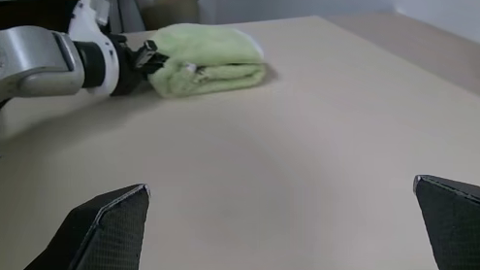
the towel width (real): 122 mm
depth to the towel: 457 mm
